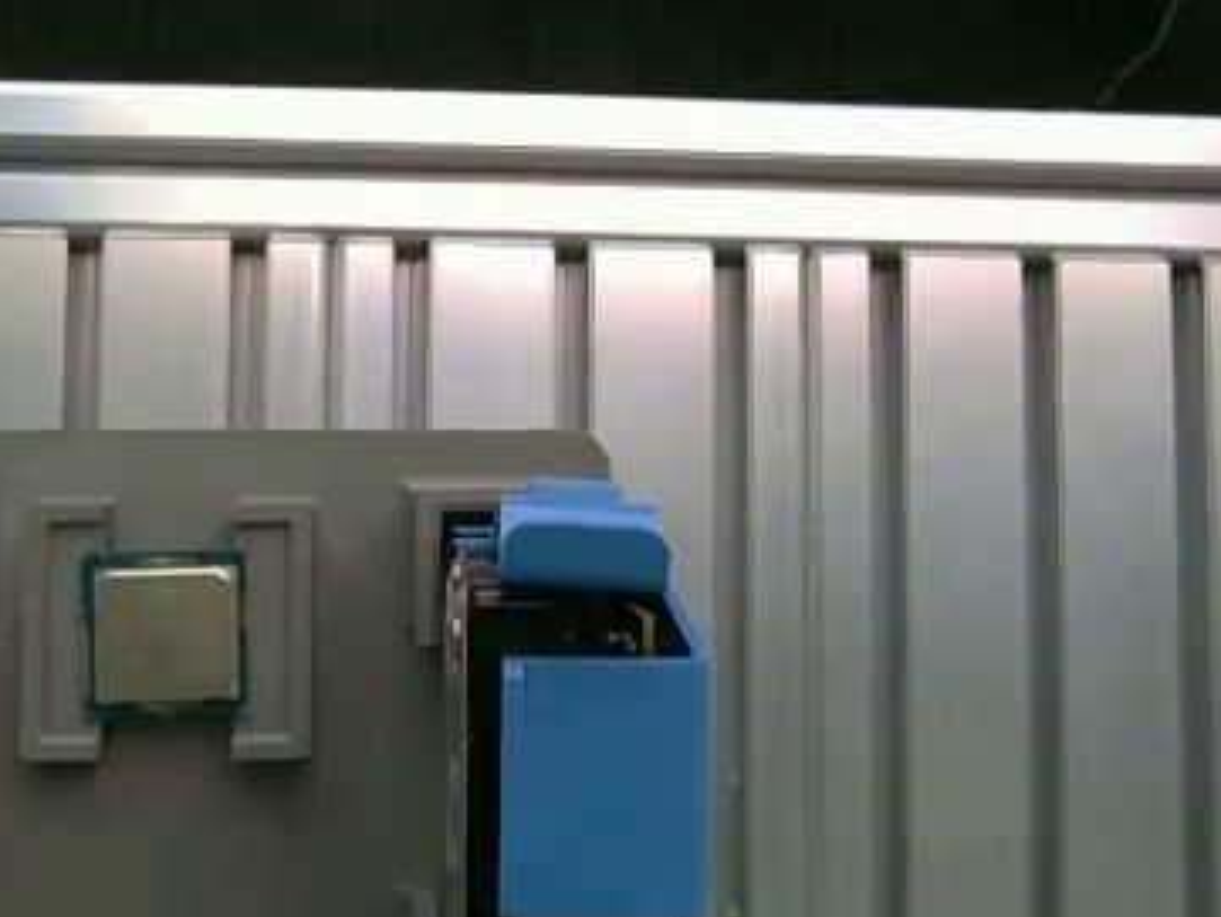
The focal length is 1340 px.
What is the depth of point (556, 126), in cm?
33.4
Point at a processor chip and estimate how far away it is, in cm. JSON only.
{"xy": [160, 614], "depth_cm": 30.1}
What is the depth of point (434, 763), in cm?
31.5
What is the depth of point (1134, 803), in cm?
33.4
